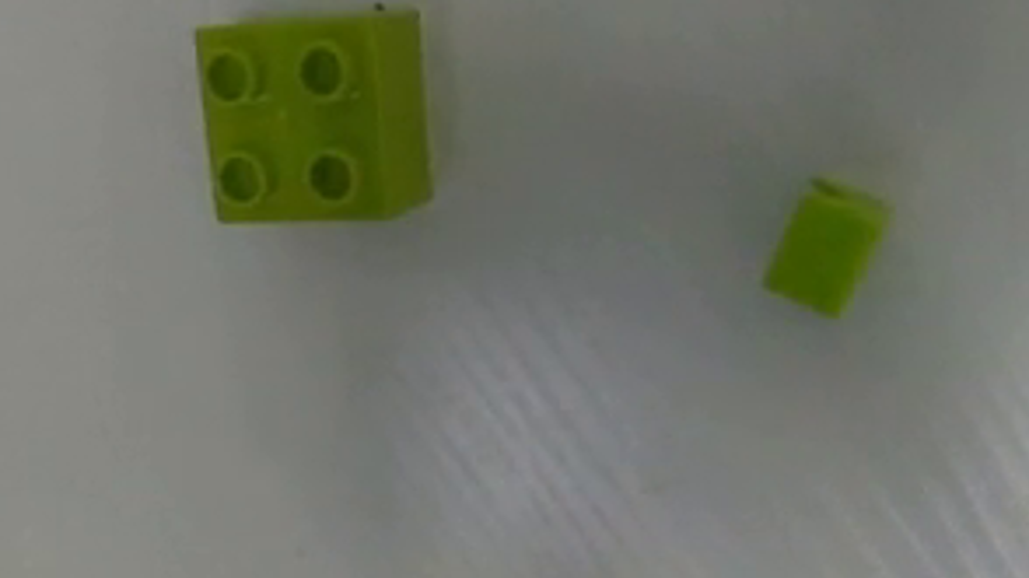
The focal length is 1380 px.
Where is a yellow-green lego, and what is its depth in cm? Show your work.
Position in the image: (316, 138)
Endpoints: (209, 128), (426, 112)
Span in pixels = √((426 − 209)² + (128 − 112)²) = 218 px
True span ≈ 3.5 cm
Depth = focal length × true span / span in pixels = 1380 × 3.5 / 218 = 22.2 cm
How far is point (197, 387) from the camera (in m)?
0.262
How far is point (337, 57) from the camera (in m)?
0.212
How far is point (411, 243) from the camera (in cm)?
23.7
